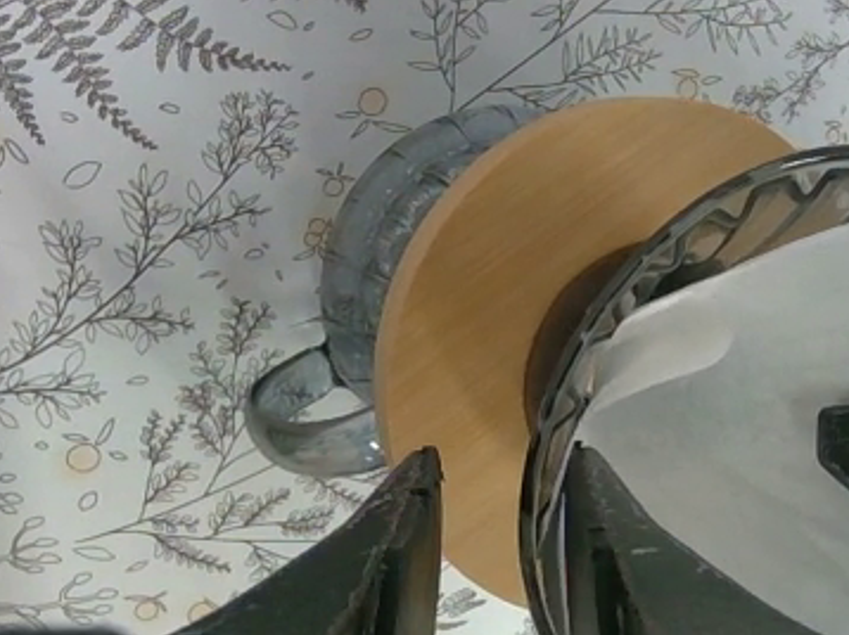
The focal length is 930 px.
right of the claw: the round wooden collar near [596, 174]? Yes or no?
yes
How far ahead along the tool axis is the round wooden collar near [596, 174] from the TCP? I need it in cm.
7 centimeters
